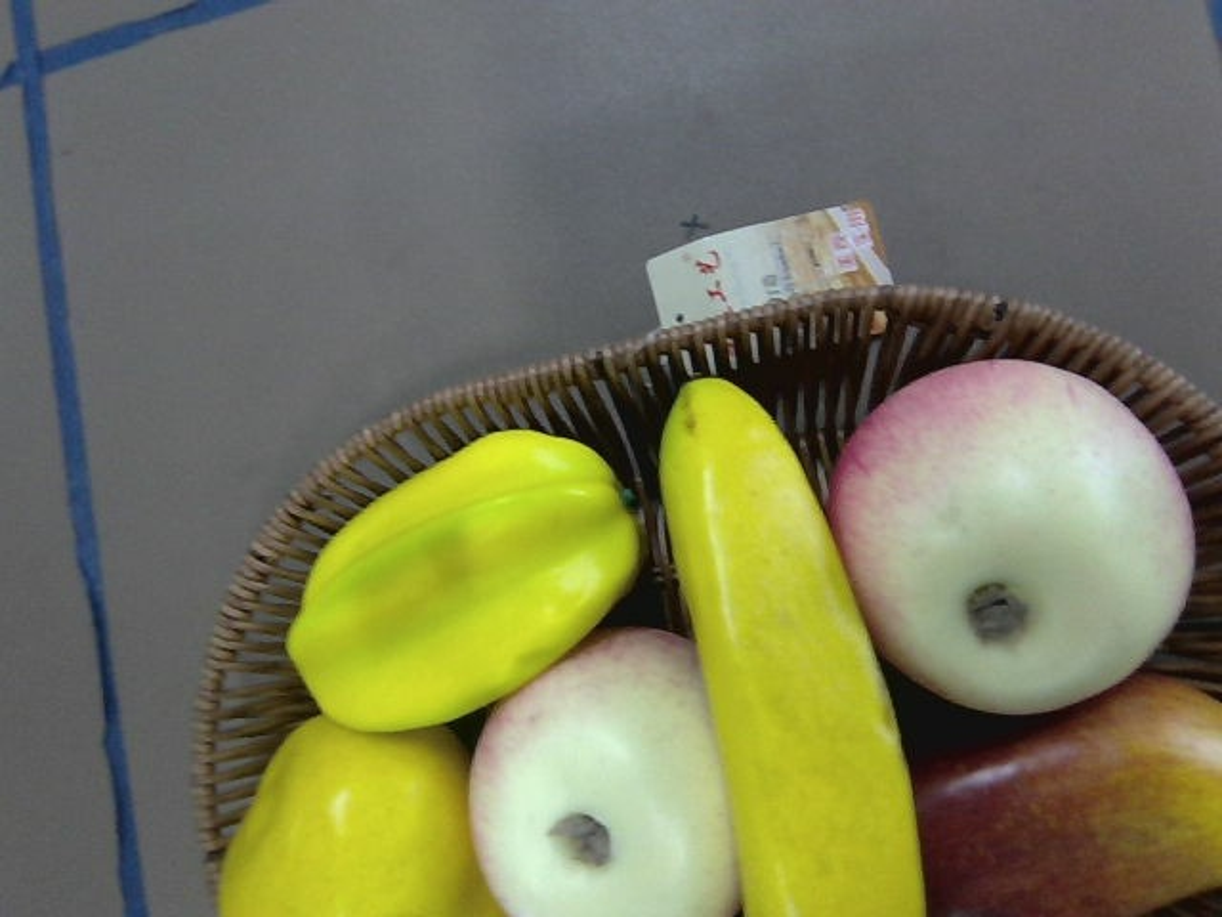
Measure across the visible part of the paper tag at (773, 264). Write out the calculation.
Actual span ≈ 7.2 cm
Endpoints: (654, 292), (881, 240)
Apparent span = √((881 − 654)² + (292 − 240)²) = 233 px
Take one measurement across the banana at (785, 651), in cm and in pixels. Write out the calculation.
Actual span ≈ 3.6 cm
Endpoints: (704, 668), (865, 635)
Apparent span = √((865 − 704)² + (668 − 635)²) = 164 px
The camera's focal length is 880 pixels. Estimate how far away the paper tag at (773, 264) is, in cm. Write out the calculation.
Distance = focal length × actual span ÷ apparent span = 880 × 7.2 ÷ 233 = 27.2 cm
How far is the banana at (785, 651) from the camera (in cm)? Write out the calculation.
Distance = focal length × actual span ÷ apparent span = 880 × 3.6 ÷ 164 = 19.3 cm
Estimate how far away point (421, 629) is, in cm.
22.4
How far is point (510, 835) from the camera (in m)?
0.21
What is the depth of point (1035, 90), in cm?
27.0
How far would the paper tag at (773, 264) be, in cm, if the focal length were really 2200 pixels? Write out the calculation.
Distance = focal length × actual span ÷ apparent span = 2200 × 7.2 ÷ 233 = 68.0 cm
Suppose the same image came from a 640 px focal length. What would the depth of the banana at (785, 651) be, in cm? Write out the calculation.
Distance = focal length × actual span ÷ apparent span = 640 × 3.6 ÷ 164 = 14.0 cm
